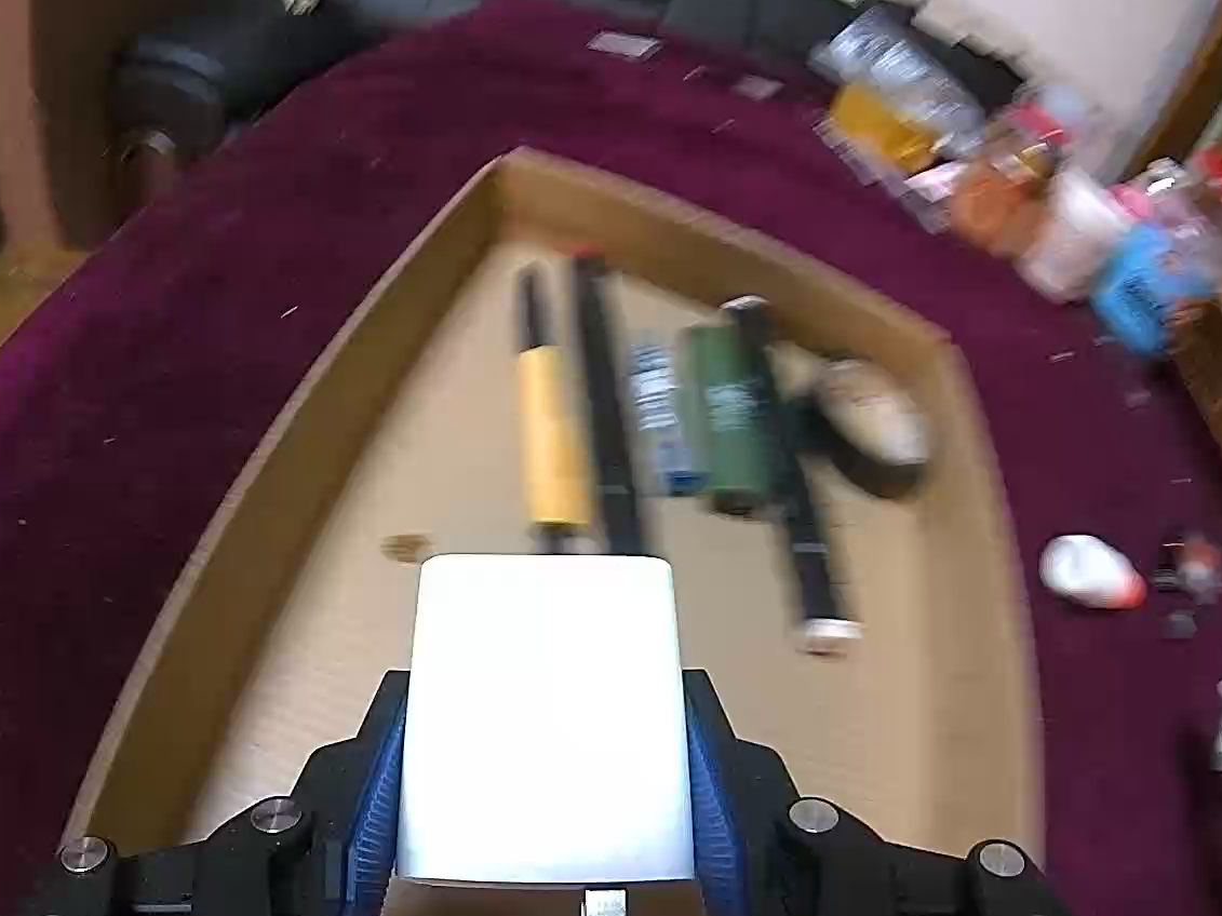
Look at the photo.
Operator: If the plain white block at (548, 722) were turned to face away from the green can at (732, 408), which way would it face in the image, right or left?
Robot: Left
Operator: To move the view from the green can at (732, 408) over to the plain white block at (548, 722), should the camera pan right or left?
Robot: Left
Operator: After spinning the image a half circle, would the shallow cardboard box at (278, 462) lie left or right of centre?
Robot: Right
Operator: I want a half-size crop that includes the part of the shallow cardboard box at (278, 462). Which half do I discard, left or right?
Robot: Right
